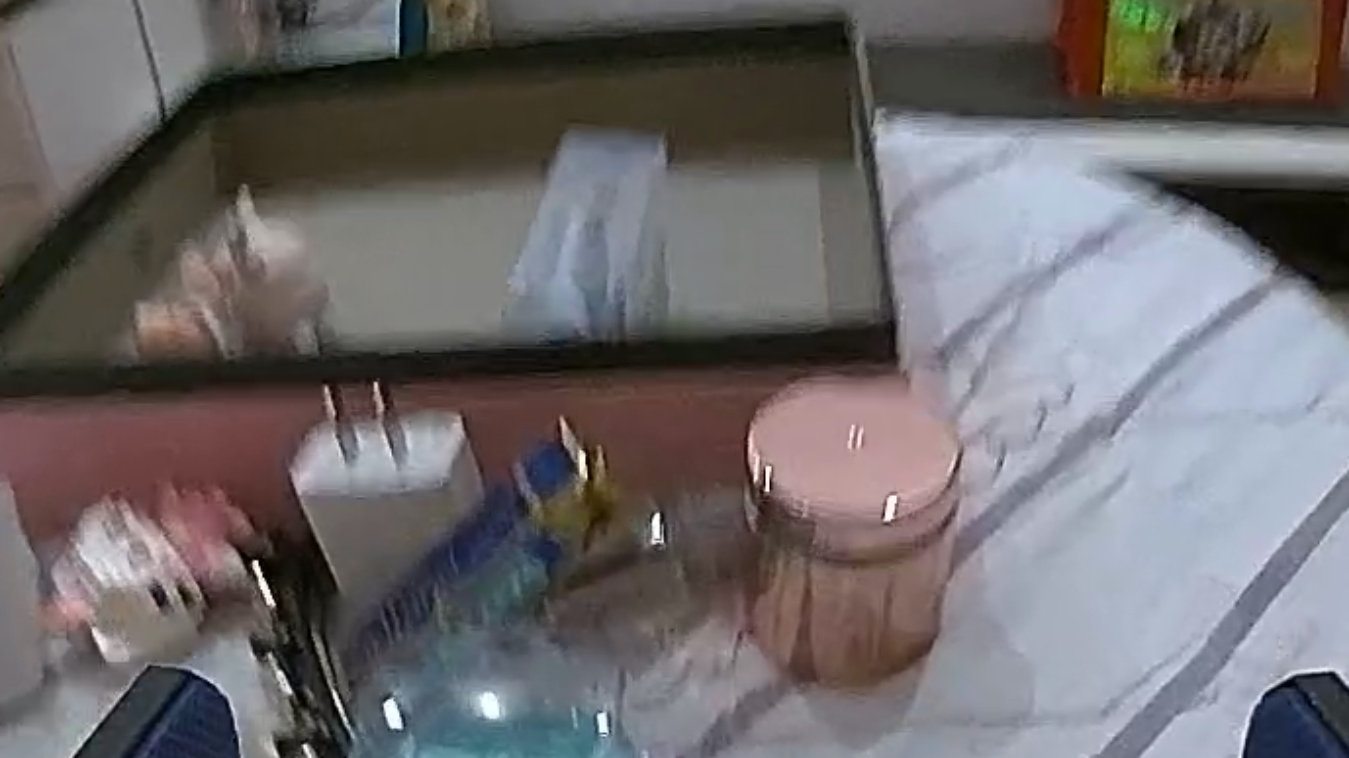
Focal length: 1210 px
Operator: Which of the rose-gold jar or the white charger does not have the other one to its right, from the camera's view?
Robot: the rose-gold jar
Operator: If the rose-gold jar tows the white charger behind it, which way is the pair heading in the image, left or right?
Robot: right
